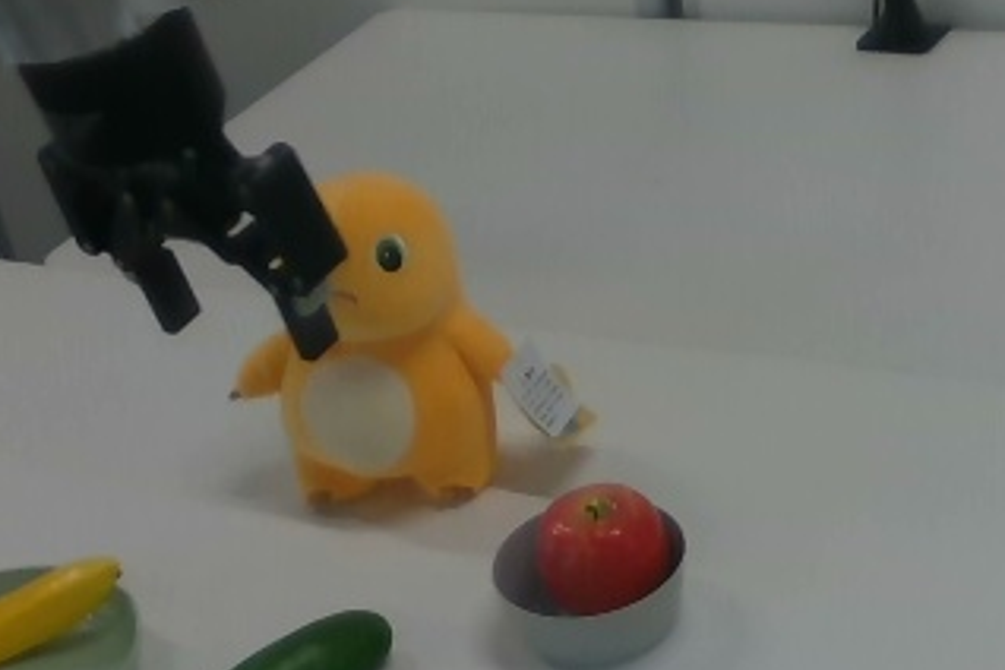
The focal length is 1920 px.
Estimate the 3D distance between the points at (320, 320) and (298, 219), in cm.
5.8
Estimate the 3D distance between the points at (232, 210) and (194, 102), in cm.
5.6
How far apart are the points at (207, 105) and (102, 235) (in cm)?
12.2
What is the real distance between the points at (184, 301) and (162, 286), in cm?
1.6
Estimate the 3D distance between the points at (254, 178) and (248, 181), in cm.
0.3
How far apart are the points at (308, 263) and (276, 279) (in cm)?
2.2
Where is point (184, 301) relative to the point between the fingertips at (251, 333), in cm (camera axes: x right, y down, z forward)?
-3.6, -1.6, 2.2
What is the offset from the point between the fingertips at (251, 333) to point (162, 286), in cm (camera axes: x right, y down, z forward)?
-4.4, -2.3, 0.9
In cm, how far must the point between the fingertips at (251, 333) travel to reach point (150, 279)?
5.4
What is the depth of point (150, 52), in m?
0.777
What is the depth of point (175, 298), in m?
0.913
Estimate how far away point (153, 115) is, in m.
0.788
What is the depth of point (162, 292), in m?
0.906
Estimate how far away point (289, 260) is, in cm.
81.6
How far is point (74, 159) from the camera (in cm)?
80.7
